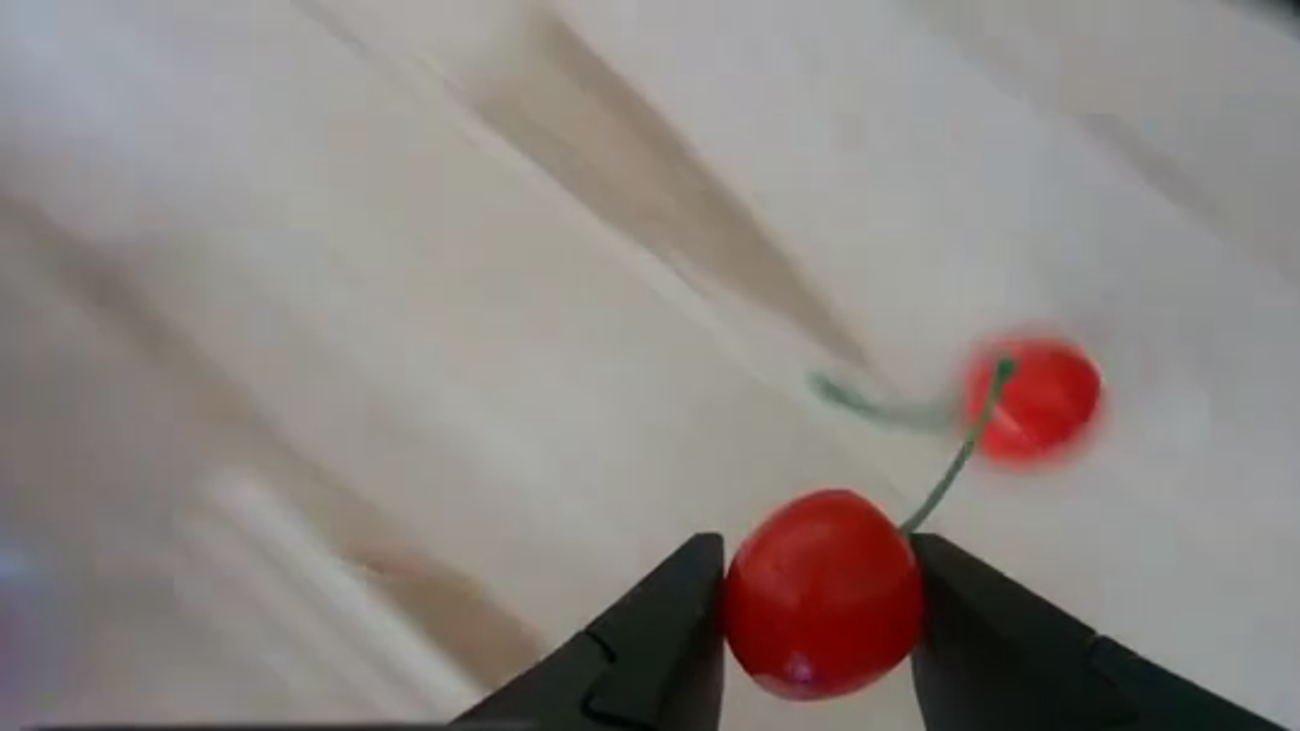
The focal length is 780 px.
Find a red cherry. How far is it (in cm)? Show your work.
Pixel: (826, 580)
Opposite edges: (747, 670), (897, 531)
Size in the image = √((897 − 747)² + (670 − 531)²) = 205 px
True size ≈ 2.5 cm
Distance from the camera = focal length × true size / size in the image = 780 × 2.5 / 205 = 9.5 cm
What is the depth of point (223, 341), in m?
0.173
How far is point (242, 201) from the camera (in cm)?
17.7
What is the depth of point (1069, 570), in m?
0.159
